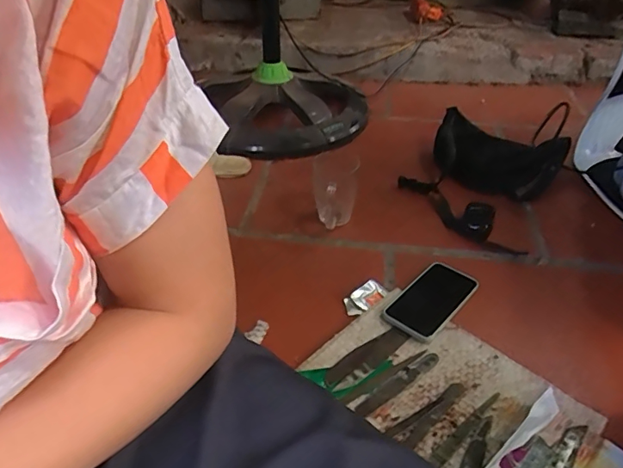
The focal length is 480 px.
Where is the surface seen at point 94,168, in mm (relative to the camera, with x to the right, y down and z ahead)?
(-93, -28, 208)

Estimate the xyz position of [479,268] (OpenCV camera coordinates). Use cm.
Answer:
(26.9, 5.6, 77.4)

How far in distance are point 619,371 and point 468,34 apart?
1.086m

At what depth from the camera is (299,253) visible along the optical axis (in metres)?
0.788

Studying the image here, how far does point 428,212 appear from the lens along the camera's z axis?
0.884 meters

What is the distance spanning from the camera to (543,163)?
2.863 ft

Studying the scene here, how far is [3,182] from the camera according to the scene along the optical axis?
178 mm

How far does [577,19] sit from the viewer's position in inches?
54.39

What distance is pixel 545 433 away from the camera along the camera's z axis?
0.541 m

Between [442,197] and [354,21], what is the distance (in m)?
0.757

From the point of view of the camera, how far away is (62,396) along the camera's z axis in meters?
0.233

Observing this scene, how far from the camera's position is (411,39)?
1342 mm

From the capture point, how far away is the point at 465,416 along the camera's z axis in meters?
0.562

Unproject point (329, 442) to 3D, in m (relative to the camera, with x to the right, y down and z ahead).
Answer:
(0.010, 0.123, 0.284)

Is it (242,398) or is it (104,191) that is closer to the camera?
(104,191)

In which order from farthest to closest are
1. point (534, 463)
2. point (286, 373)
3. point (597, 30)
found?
1. point (597, 30)
2. point (534, 463)
3. point (286, 373)

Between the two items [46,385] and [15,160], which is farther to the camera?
[46,385]

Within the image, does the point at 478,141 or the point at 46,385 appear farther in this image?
the point at 478,141

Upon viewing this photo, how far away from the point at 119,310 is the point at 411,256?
599 mm

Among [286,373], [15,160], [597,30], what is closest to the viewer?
[15,160]

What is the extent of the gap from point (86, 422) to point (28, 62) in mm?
165

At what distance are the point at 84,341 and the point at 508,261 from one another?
2.241 feet

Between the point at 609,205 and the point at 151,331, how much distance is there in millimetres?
870
